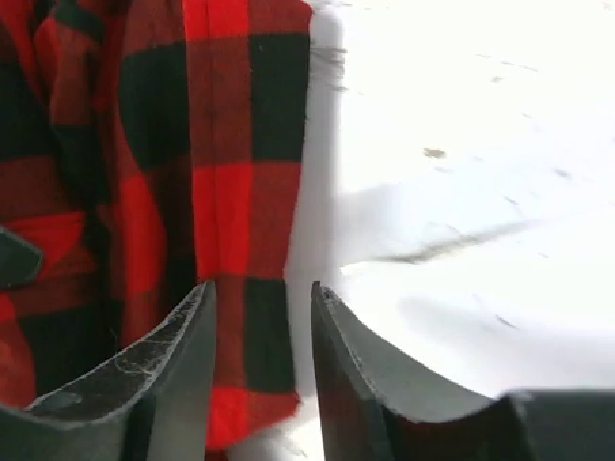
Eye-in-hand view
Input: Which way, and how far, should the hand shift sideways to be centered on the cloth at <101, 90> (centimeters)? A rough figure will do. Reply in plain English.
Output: 6 cm left, more or less.
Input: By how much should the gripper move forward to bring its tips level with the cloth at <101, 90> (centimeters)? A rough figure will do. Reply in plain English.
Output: Close to 9 cm.
